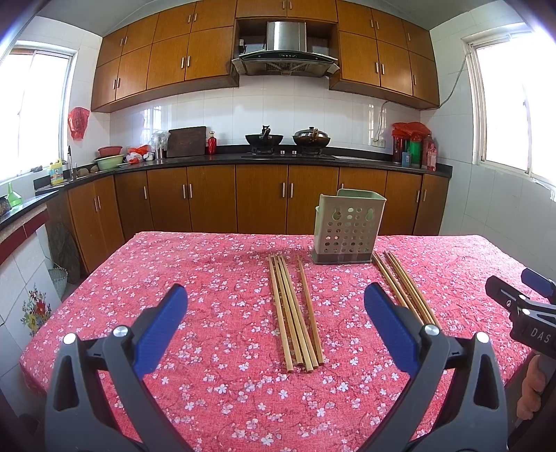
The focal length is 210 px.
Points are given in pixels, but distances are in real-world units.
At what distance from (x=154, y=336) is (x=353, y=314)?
0.920ft

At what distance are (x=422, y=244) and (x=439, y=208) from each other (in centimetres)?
157.6

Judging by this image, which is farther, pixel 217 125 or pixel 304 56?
pixel 217 125

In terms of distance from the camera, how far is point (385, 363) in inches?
7.71

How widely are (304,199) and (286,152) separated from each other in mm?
461

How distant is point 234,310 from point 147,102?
2486 millimetres

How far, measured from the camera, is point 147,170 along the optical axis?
1.45 metres

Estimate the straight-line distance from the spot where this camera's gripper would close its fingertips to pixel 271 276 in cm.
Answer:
24.7

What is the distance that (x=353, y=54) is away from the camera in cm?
129.6

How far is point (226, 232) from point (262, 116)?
1.14 metres

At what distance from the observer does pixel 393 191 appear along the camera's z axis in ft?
5.05

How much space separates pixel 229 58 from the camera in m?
1.32

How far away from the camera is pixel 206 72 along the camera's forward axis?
1.36m

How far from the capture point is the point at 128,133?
1.84 m

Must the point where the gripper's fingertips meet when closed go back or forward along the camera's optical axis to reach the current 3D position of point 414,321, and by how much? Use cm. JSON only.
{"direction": "back", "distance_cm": 5.9}

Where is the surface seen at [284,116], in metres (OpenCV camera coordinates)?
(0.078, -1.059, 1.846)

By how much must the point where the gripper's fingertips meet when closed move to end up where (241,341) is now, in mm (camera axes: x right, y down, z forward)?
(-44, 108, 107)

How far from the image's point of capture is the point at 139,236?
0.49m

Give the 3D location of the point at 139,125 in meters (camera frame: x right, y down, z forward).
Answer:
(-1.522, -1.136, 1.823)

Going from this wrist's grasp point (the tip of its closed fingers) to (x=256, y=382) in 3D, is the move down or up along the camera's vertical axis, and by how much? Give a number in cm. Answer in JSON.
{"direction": "down", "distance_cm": 13.0}

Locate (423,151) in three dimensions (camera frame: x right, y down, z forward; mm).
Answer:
(1454, -751, 1648)

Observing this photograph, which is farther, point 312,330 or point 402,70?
point 402,70

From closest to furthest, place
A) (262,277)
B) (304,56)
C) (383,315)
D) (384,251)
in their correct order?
1. (383,315)
2. (262,277)
3. (384,251)
4. (304,56)

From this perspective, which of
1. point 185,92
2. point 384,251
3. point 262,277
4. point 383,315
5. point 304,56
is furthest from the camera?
point 185,92

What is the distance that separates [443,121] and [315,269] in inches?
86.45

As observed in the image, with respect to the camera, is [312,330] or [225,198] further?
[225,198]

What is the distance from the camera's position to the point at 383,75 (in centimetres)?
135.7
